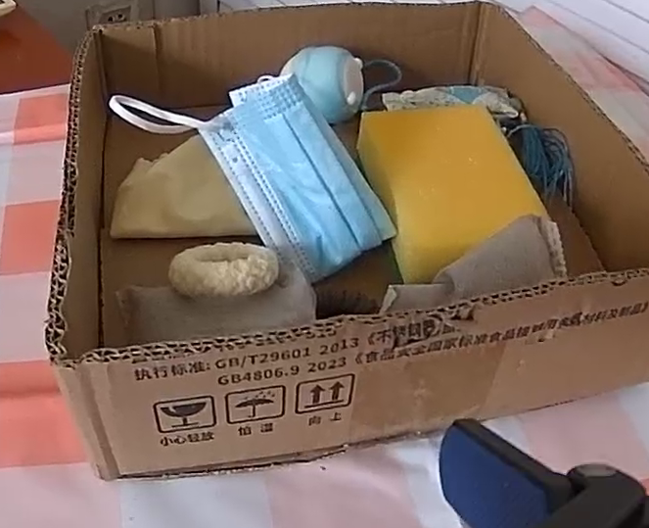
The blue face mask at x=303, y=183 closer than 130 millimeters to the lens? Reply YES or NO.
NO.
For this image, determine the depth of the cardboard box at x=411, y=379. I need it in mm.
250 millimeters.
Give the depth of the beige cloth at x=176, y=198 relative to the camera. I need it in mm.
328 millimeters.
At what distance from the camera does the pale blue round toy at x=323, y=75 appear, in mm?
385 millimeters.
